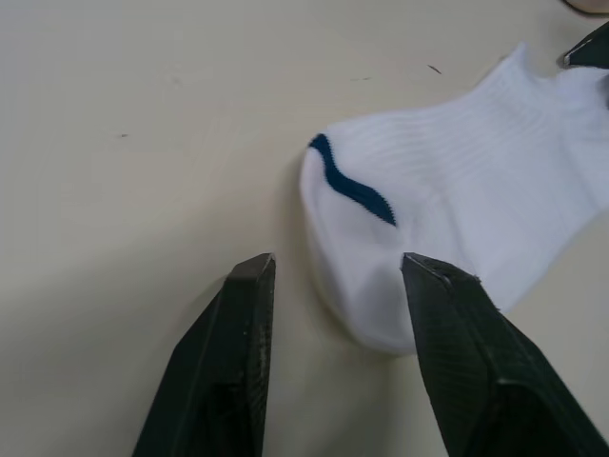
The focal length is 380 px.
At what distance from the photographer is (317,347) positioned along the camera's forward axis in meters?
0.10

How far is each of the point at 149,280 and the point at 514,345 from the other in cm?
8.3

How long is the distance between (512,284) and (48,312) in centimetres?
14.0

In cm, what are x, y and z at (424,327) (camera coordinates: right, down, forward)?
(2.6, 2.2, 8.1)

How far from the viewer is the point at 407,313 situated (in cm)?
10.0

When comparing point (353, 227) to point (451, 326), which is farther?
point (353, 227)

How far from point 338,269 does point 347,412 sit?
0.120ft

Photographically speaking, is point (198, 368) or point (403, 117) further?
point (403, 117)

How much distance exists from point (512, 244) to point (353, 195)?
7.1 cm

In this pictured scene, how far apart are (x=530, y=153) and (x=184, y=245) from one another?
157 mm

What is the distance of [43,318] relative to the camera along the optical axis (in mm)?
84

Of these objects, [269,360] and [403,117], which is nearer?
[269,360]

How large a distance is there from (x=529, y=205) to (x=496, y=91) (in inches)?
2.34

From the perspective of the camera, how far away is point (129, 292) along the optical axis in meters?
0.09

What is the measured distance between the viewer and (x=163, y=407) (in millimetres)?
57

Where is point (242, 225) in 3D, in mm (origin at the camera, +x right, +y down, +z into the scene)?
(-18, -1, 112)

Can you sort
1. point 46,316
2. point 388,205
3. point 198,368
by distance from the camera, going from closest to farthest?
1. point 198,368
2. point 46,316
3. point 388,205

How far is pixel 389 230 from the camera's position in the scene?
0.11 meters

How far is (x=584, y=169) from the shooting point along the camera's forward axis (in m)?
0.18

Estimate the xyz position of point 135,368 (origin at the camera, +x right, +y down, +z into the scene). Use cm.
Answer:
(-4.0, 3.3, 8.8)

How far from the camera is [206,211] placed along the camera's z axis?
110 mm

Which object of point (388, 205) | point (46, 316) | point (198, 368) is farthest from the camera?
point (388, 205)

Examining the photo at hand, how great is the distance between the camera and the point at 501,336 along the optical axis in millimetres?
62
